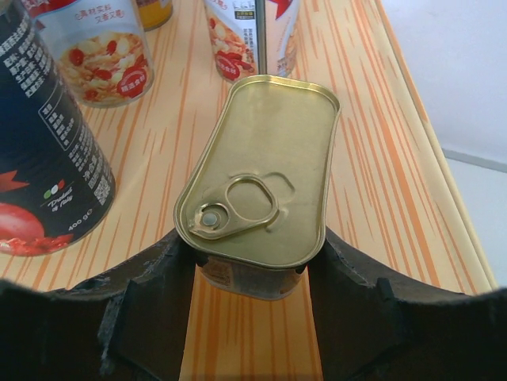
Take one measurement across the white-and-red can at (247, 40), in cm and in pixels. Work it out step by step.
Actual span: about 5.9 cm
Opposite edges: (211, 40), (295, 40)
Span in the image = 295 - 211 = 84 px
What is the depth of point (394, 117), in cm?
20.3
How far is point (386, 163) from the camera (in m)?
0.184
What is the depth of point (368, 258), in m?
0.096
